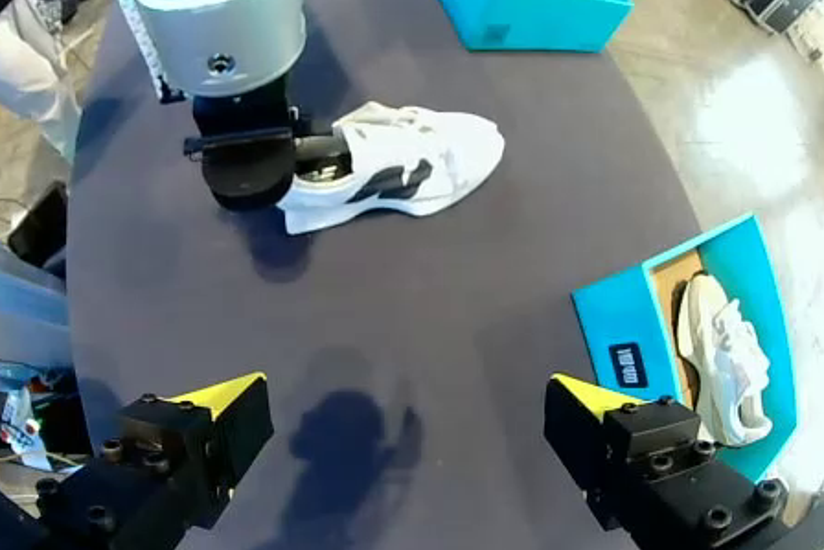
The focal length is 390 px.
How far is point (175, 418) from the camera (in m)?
0.067
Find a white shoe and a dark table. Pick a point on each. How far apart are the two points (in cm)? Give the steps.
White shoe: at (389, 164), depth: about 38.5 cm
Dark table: at (403, 322), depth: about 42.6 cm
Offset in the image plane: about 16.9 cm
Depth offset = 42.6 - 38.5 = 4.1 cm
Total distance = sqrt(offset in the image plane^2 + depth offset^2) = sqrt(16.9^2 + 4.1^2) = 17.4 cm
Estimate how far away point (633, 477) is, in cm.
6.0
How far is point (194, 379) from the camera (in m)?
0.363
